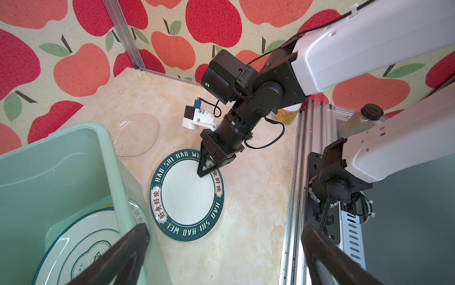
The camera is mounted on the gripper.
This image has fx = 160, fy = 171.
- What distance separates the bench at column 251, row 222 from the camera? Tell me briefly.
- I'd say 35.7cm.
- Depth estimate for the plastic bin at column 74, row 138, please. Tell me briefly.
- 26.1cm.
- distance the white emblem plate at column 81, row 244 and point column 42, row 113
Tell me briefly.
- My estimate is 40.3cm.
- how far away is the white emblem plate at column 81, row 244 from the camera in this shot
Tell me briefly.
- Maybe 30.6cm.
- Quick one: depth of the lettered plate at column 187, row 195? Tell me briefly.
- I'd say 38.2cm.
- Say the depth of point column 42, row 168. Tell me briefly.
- Roughly 26.6cm.
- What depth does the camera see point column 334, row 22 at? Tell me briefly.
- I'd estimate 17.5cm.
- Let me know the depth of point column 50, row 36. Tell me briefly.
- Roughly 44.4cm.
